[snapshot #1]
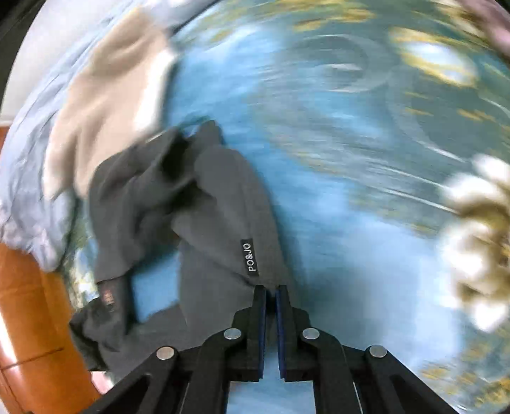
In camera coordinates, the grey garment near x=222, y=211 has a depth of seven inches.
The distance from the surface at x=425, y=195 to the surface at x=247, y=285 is six inches.
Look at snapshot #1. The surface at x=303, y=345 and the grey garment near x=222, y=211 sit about five inches from each other.
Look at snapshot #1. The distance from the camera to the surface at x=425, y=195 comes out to five inches.
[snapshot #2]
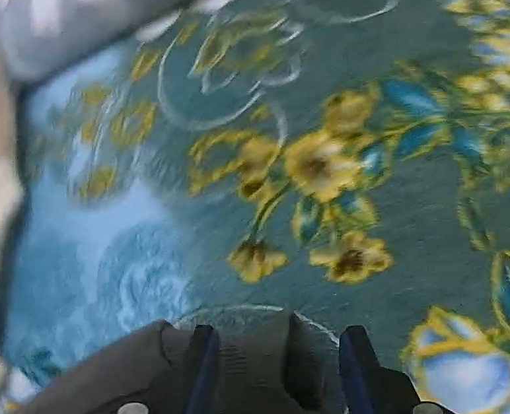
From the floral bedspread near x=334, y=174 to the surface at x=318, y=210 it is one inch.
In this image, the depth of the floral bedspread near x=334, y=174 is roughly nine inches.
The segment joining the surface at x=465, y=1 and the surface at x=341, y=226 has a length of seven inches.
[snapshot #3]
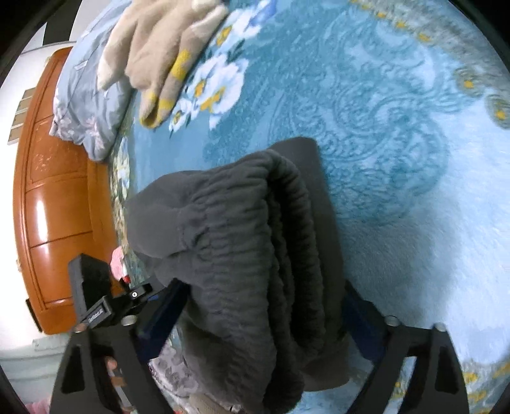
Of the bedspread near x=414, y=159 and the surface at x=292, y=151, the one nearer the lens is the bedspread near x=414, y=159.
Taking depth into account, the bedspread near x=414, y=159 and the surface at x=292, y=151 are three inches apart.
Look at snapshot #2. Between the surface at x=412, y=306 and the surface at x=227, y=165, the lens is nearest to the surface at x=412, y=306.
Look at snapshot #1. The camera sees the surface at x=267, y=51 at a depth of eight inches.
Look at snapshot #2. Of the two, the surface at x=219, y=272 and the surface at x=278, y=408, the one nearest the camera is the surface at x=278, y=408.
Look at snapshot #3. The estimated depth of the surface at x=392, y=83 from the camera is three inches.
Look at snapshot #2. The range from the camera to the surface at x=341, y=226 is nine inches.
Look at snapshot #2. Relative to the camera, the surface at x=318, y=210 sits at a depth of nine inches.
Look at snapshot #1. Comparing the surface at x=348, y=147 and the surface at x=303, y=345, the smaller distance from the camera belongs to the surface at x=303, y=345.
